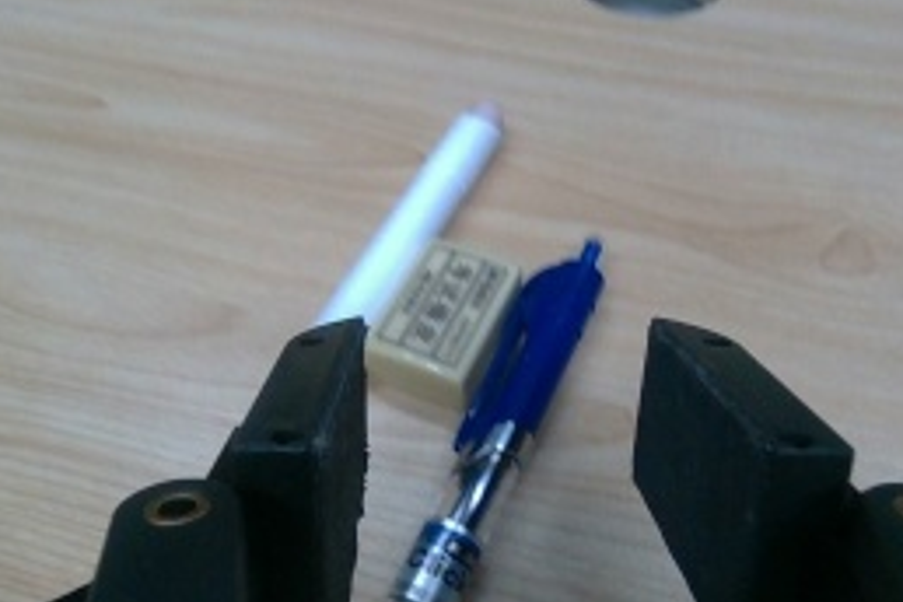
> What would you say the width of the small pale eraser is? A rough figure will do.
Around 1 inch.
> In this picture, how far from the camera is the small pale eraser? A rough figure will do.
Around 6 inches.
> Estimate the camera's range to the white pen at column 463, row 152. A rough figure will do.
Around 7 inches.
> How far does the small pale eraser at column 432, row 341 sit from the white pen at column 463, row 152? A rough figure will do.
Around 2 inches.
